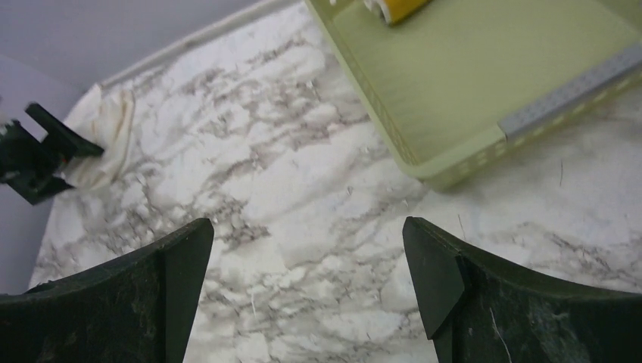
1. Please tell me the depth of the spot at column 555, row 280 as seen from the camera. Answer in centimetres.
approx. 7.7 cm
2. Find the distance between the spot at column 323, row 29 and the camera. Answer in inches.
approx. 11.7 in
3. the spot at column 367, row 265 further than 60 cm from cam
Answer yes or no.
no
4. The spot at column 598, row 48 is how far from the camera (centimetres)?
approx. 25.6 cm
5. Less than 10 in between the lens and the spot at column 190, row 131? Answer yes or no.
no
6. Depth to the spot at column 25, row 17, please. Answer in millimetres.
approx. 554 mm
